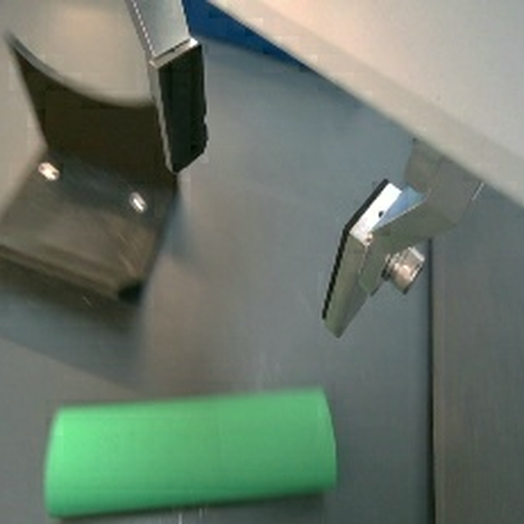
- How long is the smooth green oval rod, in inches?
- approx. 5.8 in
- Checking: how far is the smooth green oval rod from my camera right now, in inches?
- approx. 7.4 in
